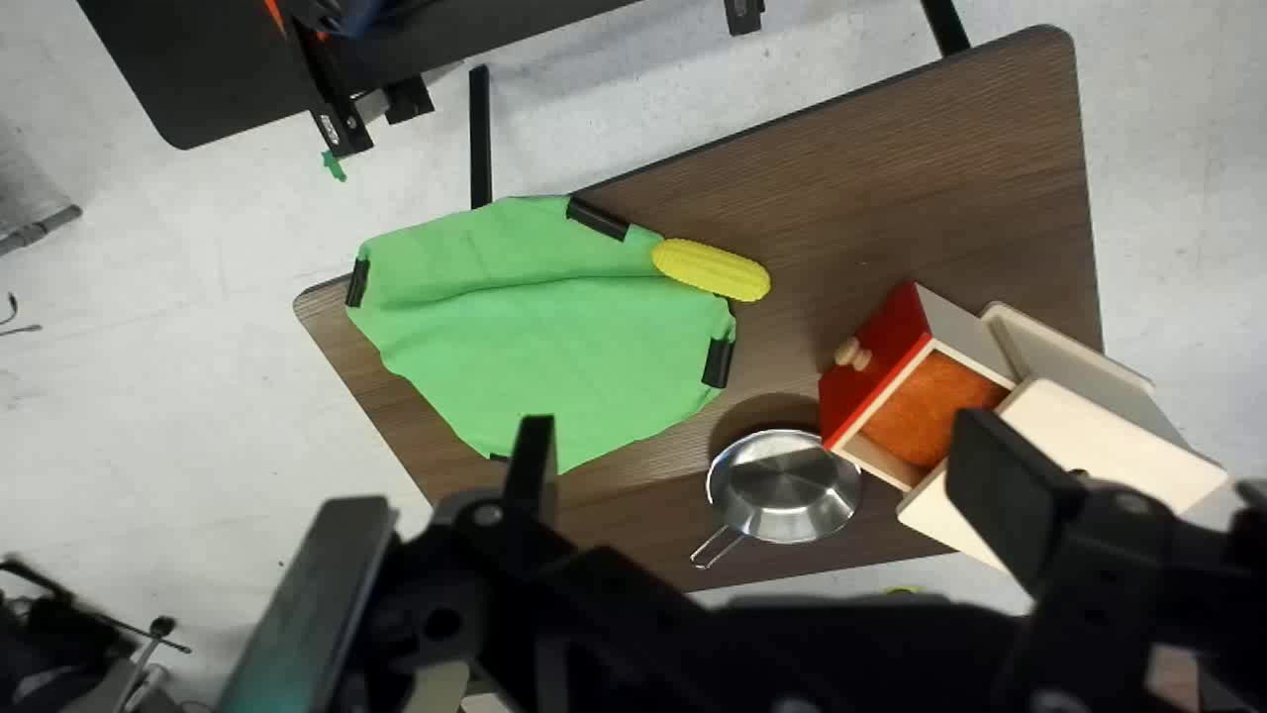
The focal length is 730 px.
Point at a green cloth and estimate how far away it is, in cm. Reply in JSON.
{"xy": [550, 342], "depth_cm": 63.2}
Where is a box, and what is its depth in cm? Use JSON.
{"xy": [1108, 445], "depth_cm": 39.8}
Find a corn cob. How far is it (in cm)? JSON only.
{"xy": [711, 270], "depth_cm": 55.3}
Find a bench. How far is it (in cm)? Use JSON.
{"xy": [939, 167], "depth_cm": 50.5}
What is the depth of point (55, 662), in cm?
212.5
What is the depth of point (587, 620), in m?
0.084
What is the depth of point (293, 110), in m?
0.492
